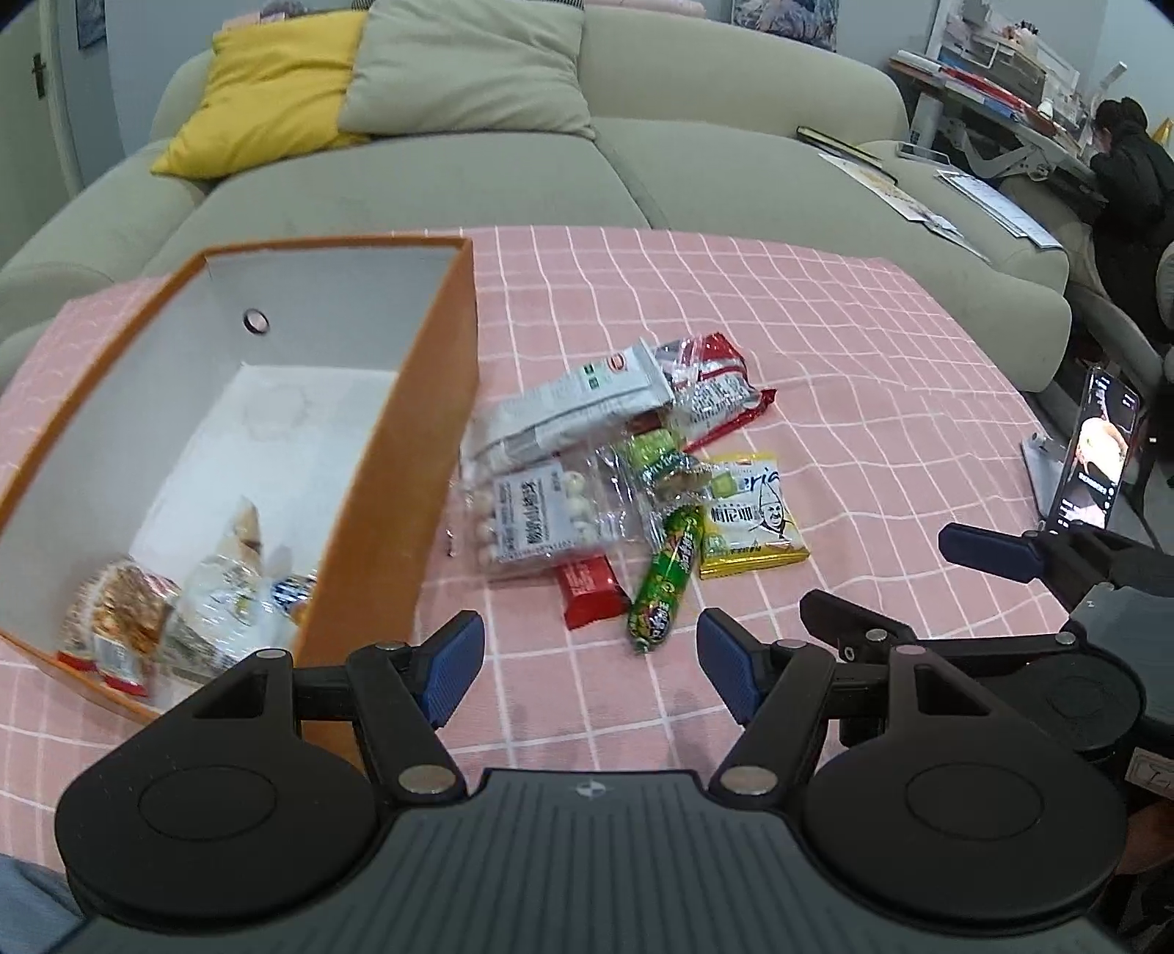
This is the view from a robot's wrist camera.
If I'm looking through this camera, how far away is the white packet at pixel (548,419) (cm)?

In camera coordinates, the white packet at pixel (548,419) has a depth of 33.7 cm.

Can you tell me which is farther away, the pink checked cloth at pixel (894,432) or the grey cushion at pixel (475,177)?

Out of the pink checked cloth at pixel (894,432) and the grey cushion at pixel (475,177), the one further from the camera is the grey cushion.

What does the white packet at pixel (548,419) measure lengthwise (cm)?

The longest visible dimension of the white packet at pixel (548,419) is 14.0 cm.

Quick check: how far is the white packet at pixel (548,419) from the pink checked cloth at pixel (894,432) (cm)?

The straight-line distance between the white packet at pixel (548,419) and the pink checked cloth at pixel (894,432) is 29.5 cm.

